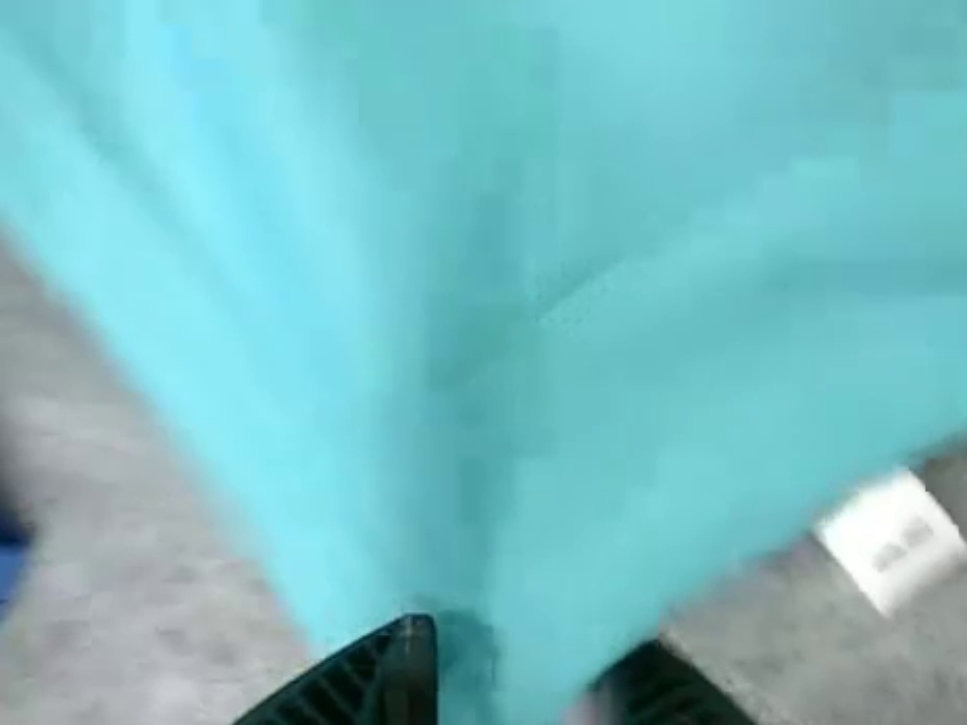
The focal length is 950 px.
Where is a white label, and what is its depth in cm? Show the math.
Location: (893, 542)
Edges: (849, 576), (941, 504)
Size in pixels = sqrt((941 - 849)**2 + (576 - 504)**2) = 117 px
Real size ~ 1.5 cm
Depth = focal length * real size / size in pixels = 950 * 1.5 / 117 = 12.2 cm
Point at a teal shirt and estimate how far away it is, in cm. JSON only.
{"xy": [620, 305], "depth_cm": 12.4}
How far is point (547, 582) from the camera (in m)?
0.133
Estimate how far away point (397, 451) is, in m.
0.133
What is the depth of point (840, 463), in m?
0.125
